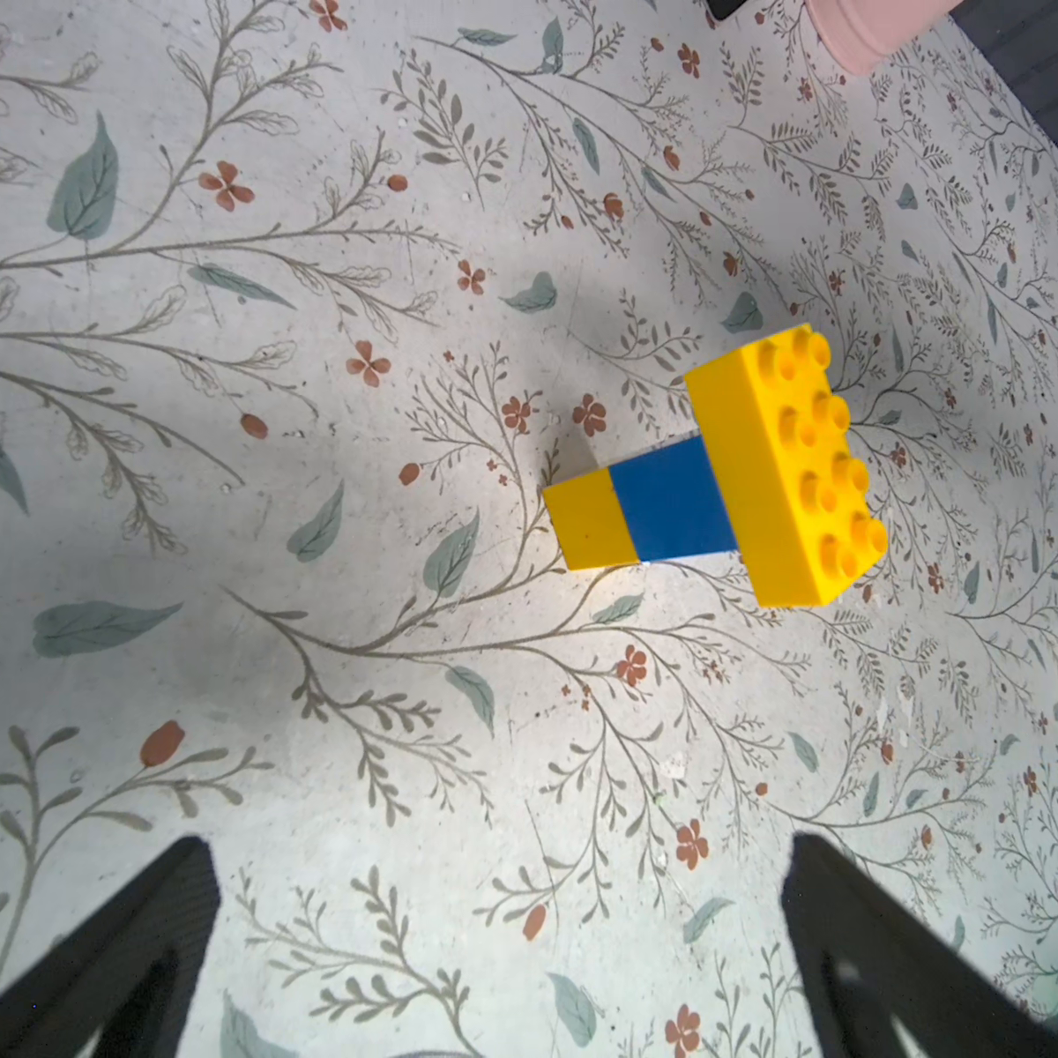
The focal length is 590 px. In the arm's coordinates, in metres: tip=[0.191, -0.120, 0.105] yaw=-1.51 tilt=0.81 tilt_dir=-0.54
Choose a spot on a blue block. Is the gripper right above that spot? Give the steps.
Blue block: pixel (664, 482)
Going straight down, the gripper lands at: (330, 762)
Offset right in the picture ≈ 0.077 m
Offset up in the picture ≈ 0.075 m
Picture right, in the arm's axes = (cos(yaw), sin(yaw)) = (cos(-1.51), sin(-1.51)) = (0.061, -0.998)
Picture up, in the arm's axes = (-sin(yaw), cos(yaw)) = (0.998, 0.061)
Move = offset right · picture right + offset up · picture up = 0.077 · (0.061, -0.998) + 0.075 · (0.998, 0.061) = (0.080, -0.072) m
New position = tip + move = (0.191, -0.120) + (0.080, -0.072) = (0.271, -0.192) m
Distance to move = √(0.080² + (-0.072)²) = 0.108 m
Lined up (within 0.02 m)? 0.108 ≥ 0.02, so no
